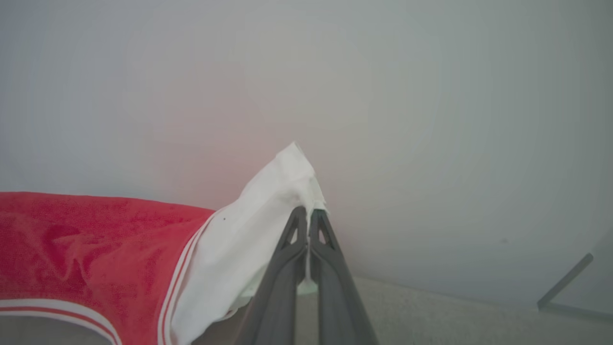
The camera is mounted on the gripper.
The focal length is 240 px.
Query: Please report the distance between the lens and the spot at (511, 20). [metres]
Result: Approximately 0.188 m
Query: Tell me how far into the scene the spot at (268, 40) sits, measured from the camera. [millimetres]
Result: Approximately 239 mm
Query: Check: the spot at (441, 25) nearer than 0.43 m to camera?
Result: Yes
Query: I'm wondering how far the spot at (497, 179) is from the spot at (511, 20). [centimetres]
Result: Approximately 17.2 cm
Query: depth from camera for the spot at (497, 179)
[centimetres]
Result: Approximately 27.9 cm
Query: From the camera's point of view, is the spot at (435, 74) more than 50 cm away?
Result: No
